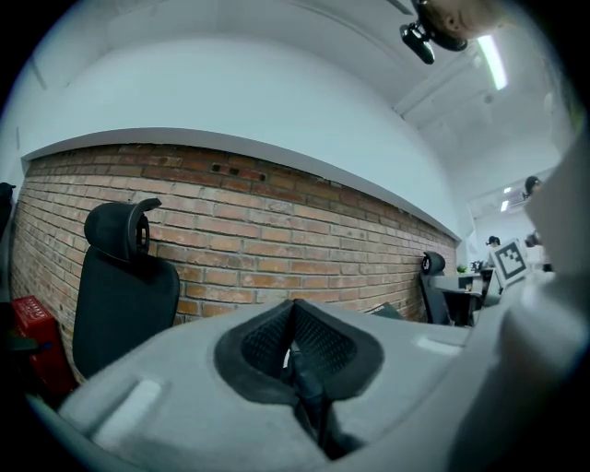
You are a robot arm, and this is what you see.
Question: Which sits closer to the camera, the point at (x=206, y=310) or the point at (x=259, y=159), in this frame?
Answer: The point at (x=206, y=310)

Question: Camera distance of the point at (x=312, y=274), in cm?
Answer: ~54.2cm

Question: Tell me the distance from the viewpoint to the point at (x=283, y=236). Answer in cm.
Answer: ~53.0cm

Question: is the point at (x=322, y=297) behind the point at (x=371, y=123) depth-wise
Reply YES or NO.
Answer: NO

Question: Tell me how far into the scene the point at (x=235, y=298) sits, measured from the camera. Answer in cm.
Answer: ~42.9cm

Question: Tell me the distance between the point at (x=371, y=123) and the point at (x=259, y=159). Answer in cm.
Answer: ~79.4cm

